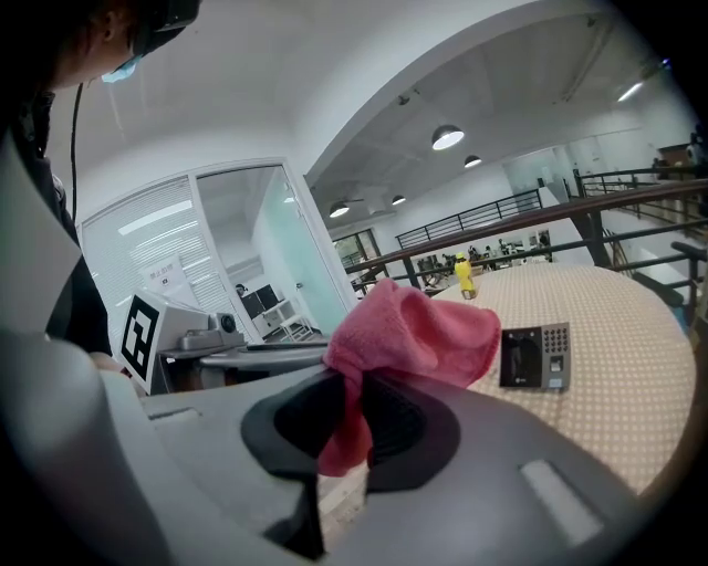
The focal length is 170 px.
Is it the small yellow bottle at x=464, y=273 or the surface at x=236, y=157 that's farther from the camera? The surface at x=236, y=157.
Which one is deeper in the image, the surface at x=439, y=164 or the surface at x=233, y=171? The surface at x=439, y=164.
How far apart are the surface at x=233, y=171 and the small yellow bottle at x=464, y=273 in real space, point to point? A rough figure will do. Approximately 2.3 m.
Guess how far the surface at x=372, y=200 is from the lens. A rough figure will do. Approximately 5.4 m.
What's the depth of the surface at x=474, y=174 in this frame? A rough figure will do. Approximately 5.4 m.
Work out how far the surface at x=294, y=176 is from the camera's viewpoint. A rough figure will do. Approximately 1.8 m.
Between the surface at x=474, y=174 and the surface at x=236, y=157, what's the distance? A rough figure will do. Approximately 8.0 m.
Is the surface at x=230, y=323 nearer than 0.3 m to the camera or not? Yes.
